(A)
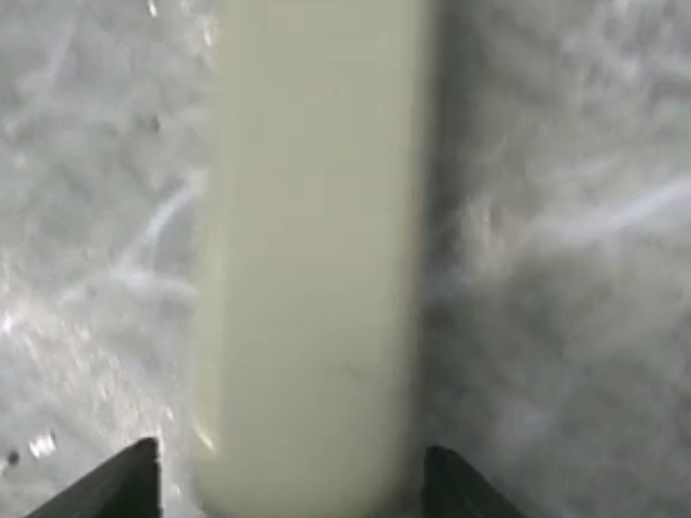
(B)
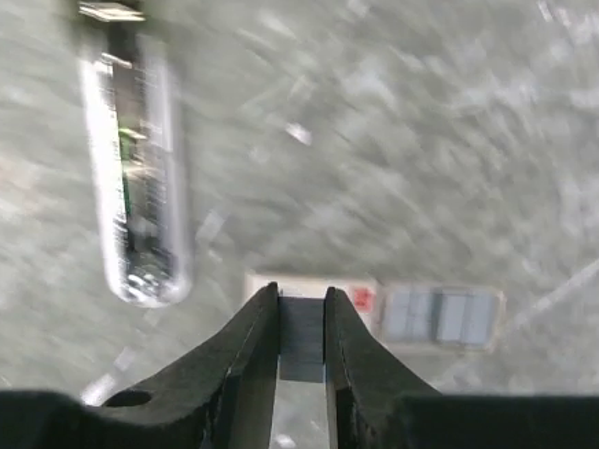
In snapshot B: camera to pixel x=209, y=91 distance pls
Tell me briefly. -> Estimated at 0.212 m.
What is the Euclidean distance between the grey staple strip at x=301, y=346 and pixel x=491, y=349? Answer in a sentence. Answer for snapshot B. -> I get 0.160 m.
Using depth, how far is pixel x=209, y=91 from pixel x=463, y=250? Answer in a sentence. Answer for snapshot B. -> I'd say 0.134 m.
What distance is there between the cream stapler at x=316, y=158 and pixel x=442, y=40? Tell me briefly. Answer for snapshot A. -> Estimated: 0.054 m.
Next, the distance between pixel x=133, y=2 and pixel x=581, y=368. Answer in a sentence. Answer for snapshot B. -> That's roughly 0.276 m.
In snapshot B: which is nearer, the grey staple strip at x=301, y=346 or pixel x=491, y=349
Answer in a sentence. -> The grey staple strip at x=301, y=346 is in front.
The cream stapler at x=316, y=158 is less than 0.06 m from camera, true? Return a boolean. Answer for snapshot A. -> false
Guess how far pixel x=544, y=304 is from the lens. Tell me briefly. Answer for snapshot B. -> Estimated at 0.267 m.
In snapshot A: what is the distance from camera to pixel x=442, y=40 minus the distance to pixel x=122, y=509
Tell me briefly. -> 0.042 m.
